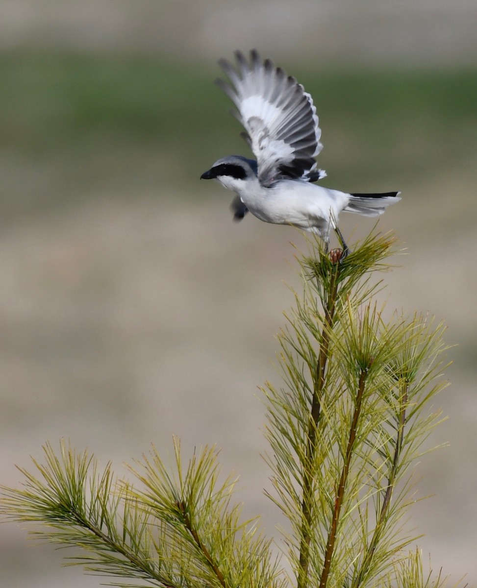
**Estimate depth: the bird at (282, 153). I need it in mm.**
1150

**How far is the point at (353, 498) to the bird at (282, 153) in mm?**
363

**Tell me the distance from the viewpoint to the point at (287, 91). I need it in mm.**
1162

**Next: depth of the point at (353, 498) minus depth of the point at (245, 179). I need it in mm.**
-196

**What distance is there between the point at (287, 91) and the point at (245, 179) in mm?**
101

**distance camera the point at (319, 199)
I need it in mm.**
1087

